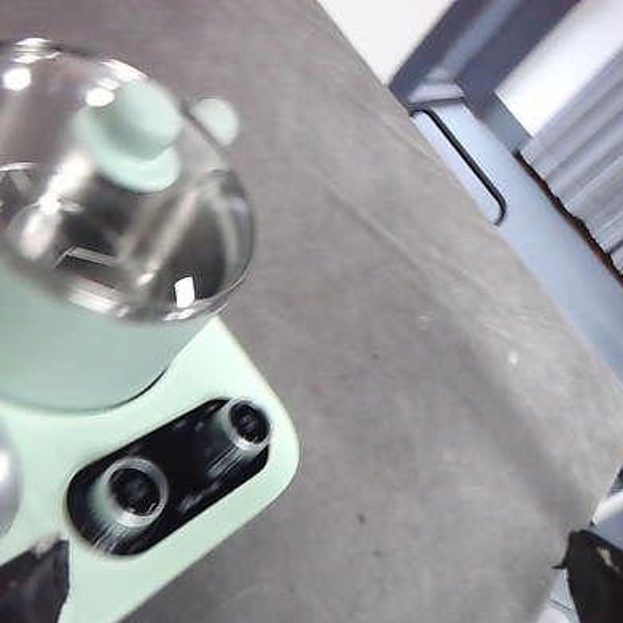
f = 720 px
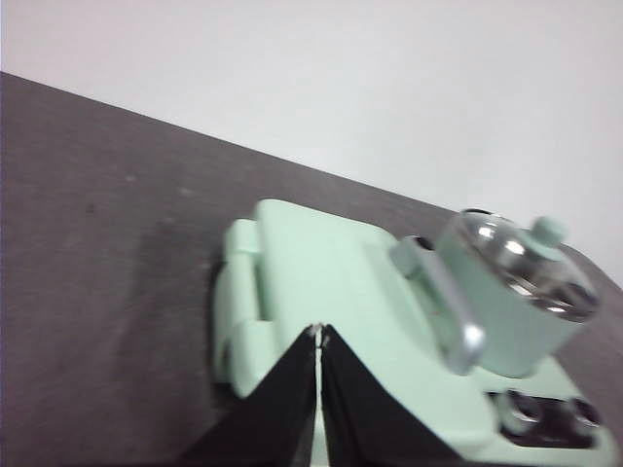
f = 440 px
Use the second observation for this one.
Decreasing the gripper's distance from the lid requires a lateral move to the right.
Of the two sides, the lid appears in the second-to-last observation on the left.
